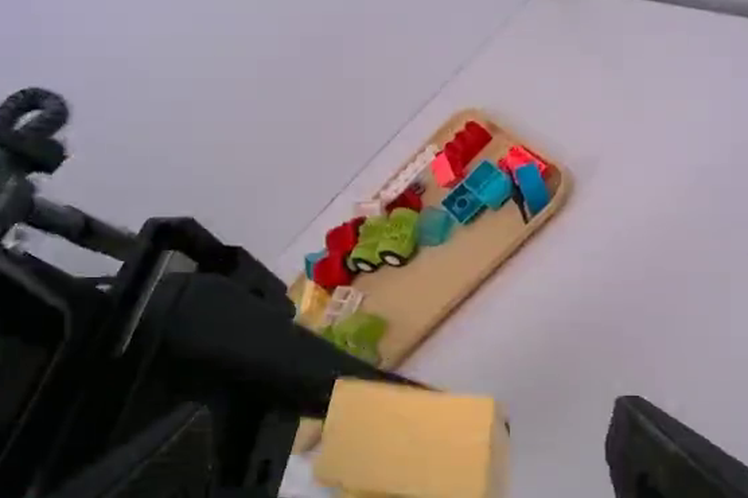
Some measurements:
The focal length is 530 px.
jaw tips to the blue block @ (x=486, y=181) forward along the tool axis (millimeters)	408
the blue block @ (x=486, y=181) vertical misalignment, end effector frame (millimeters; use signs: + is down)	102
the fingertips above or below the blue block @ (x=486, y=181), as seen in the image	below
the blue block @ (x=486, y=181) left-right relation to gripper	right
